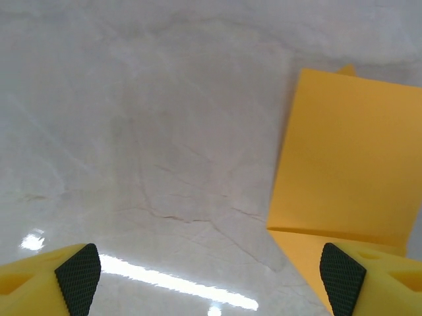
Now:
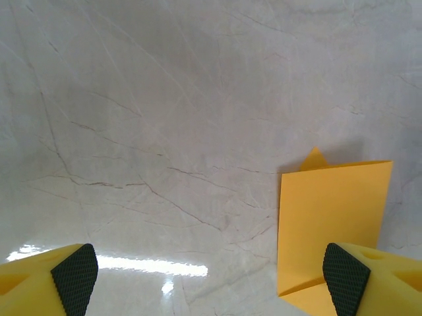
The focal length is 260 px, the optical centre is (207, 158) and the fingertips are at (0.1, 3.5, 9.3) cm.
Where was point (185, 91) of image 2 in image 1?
[251, 141]
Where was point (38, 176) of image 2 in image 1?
[126, 207]
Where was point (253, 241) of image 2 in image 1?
[308, 286]
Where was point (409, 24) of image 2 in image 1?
out of view
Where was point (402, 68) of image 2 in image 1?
out of view
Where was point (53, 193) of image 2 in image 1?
[136, 222]
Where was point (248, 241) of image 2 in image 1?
[304, 286]
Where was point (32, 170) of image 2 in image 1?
[123, 202]
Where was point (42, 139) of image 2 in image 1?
[132, 178]
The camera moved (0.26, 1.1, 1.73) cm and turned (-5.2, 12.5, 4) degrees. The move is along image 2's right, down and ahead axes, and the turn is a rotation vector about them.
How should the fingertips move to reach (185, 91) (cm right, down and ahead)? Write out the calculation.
Match in image 1: (251, 141)
Lens distortion: small
Corrected for the turn = (251, 141) rotated by (5.2, -12.5, -4) degrees = (192, 116)
Shift in y = 116 - 91 = 25 px
Pixels from centre = 116 - 158 = -42 px
Depth = (focal length * move down - pixels from centre * move ahead) / shift = (260 * 1.1 - (-42) * 1.73) / 25 = (286 - (-72.66)) / 25 = 358.66 / 25 = 14.3 cm
Right of the camera = (x - centre x) * depth / focal length = (185 - 207) * 14.3 / 260 = -1.2 cm
Down from the camera = (y - centre y) * depth / focal length = (91 - 158) * 14.3 / 260 = -3.7 cm
Offset = (right, down, depth) - fingertips = (-1.2, -3.7, 14.3) - (0.1, 3.5, 9.3) = (-1.3, -7.2, 5.0) cm
Between the fingers? no
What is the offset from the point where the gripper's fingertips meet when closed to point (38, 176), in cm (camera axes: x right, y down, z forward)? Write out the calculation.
Match in image 1: (126, 207)
Lens distortion: small, but the point shifts too little to triangulate reliably
Depth by eye ~ 11.7 cm
Right of the camera = (x - centre x) * depth / focal length = (38 - 207) * 11.7 / 260 = -7.6 cm
Down from the camera = (y - centre y) * depth / focal length = (176 - 158) * 11.7 / 260 = 0.8 cm
Offset = (right, down, depth) - fingertips = (-7.6, 0.8, 11.7) - (0.1, 3.5, 9.3) = (-7.7, -2.7, 2.4) cm
Between the fingers? no
